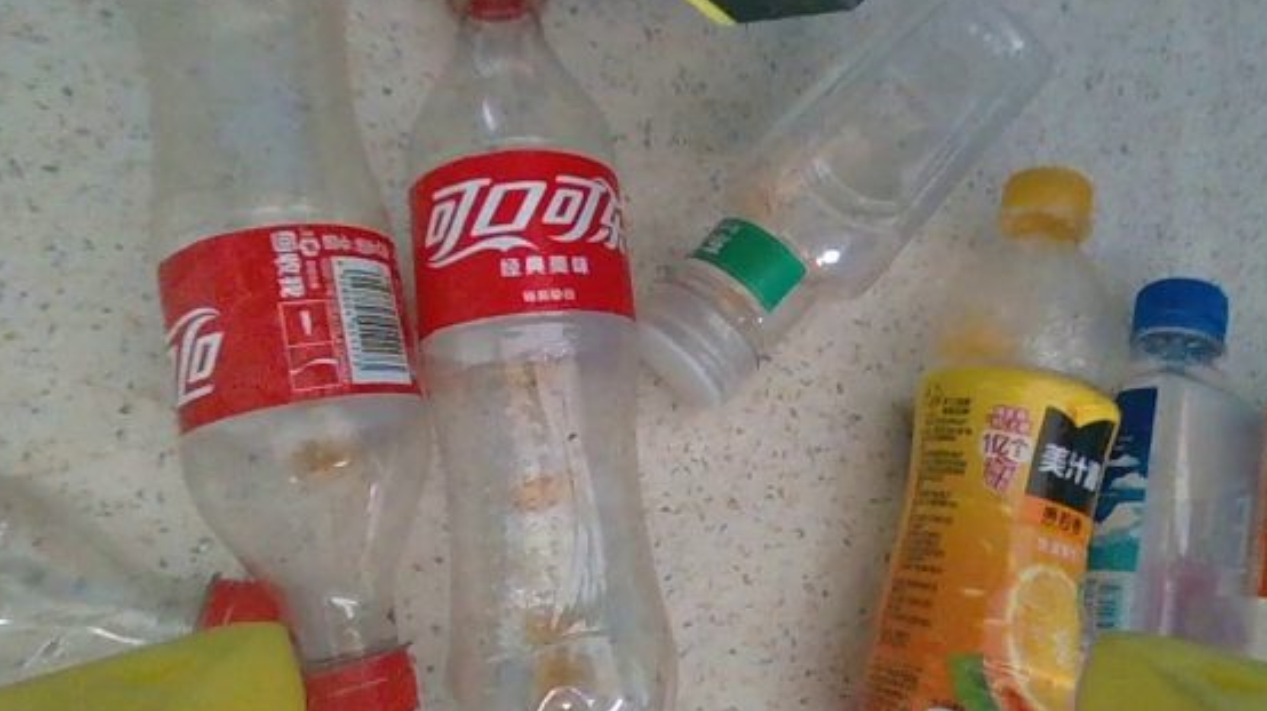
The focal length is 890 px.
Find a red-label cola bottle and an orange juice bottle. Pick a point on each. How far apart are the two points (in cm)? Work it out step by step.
Red-label cola bottle: at (563, 654), depth ≈ 22.5 cm
Orange juice bottle: at (975, 661), depth ≈ 24.3 cm
Gap across the image ≈ 11.1 cm
Depth gap = 24.3 − 22.5 = 1.8 cm
Total distance = √(gap across the image² + depth gap²) = √(11.1² + 1.8²) = 11.2 cm
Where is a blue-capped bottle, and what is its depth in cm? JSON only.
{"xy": [1172, 517], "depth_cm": 26.9}
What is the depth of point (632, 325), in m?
0.252
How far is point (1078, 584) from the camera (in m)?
0.258
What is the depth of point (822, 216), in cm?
27.8
